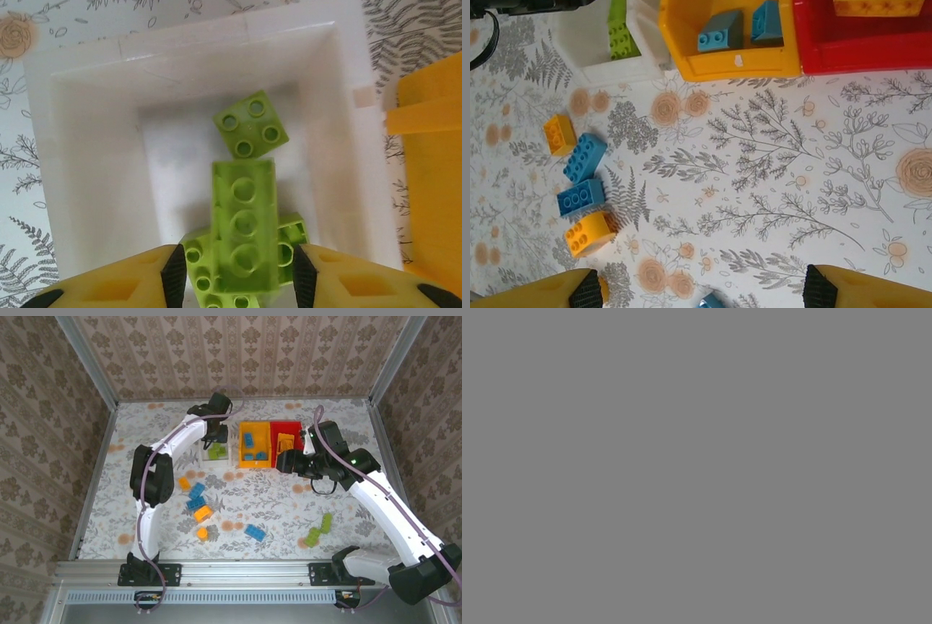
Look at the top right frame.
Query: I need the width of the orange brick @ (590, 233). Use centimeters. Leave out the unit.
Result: 5.3
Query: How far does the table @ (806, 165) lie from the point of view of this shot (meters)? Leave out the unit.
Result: 0.305
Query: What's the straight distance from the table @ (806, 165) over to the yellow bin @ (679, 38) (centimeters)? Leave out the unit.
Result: 16.8
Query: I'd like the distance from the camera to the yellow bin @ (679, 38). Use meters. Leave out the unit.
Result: 0.312
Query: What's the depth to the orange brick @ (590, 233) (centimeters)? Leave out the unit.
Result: 38.3
